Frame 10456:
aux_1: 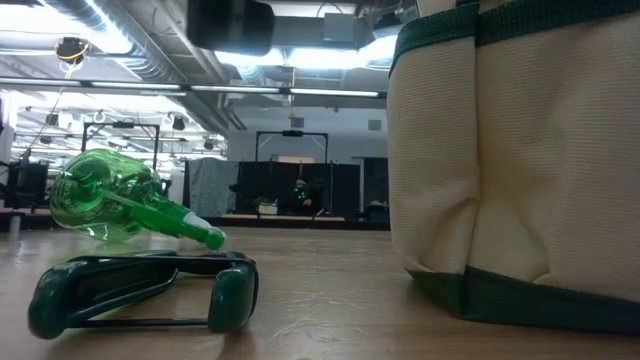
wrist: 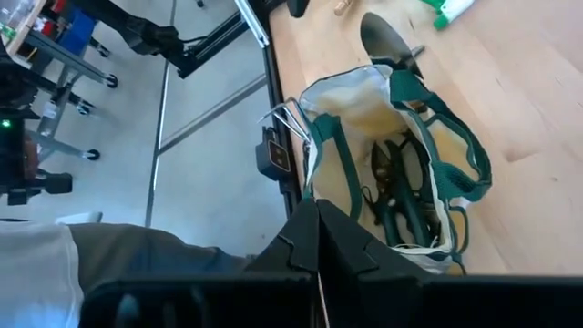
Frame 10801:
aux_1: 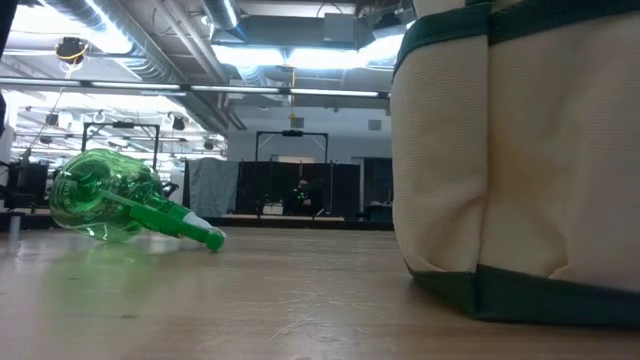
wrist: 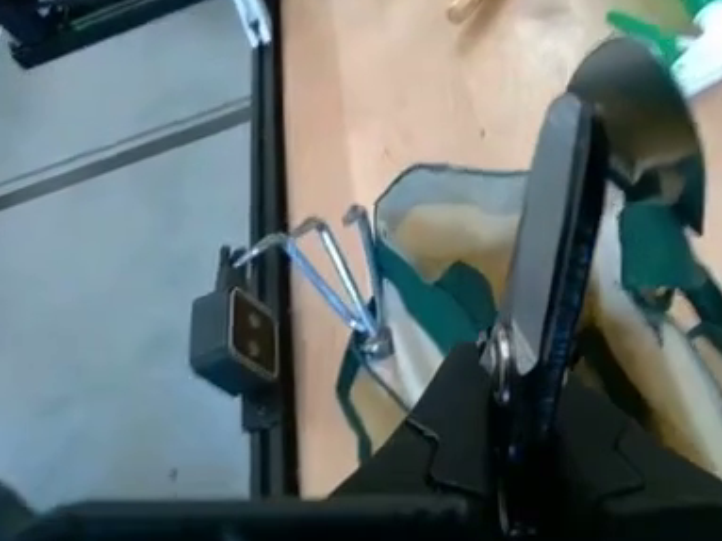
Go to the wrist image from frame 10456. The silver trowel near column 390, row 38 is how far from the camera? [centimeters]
22.7 centimeters

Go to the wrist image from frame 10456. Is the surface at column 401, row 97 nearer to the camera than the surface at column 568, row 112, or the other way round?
The surface at column 401, row 97

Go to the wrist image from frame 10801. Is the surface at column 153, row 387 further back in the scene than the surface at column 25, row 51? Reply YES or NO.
YES

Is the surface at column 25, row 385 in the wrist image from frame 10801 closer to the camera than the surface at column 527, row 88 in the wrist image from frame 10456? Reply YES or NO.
NO

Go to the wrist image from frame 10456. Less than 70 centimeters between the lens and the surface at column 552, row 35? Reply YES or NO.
YES

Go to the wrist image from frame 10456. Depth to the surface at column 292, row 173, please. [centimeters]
43.9 centimeters

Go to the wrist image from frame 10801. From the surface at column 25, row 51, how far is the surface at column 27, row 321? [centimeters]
128.9 centimeters

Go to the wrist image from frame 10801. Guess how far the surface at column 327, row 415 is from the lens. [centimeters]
34.5 centimeters

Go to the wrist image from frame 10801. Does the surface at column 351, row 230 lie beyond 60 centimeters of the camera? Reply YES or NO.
NO

